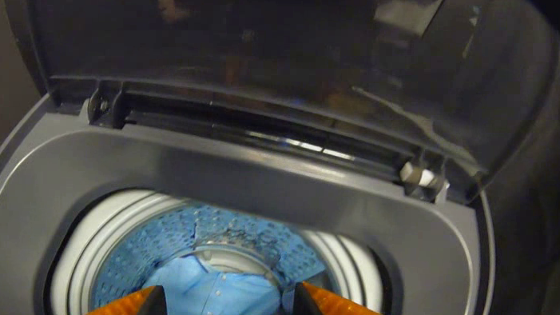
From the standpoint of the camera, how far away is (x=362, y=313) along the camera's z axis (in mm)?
102

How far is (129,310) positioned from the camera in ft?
0.297

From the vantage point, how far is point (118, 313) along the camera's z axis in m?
0.084

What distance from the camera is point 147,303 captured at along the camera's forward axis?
103 mm
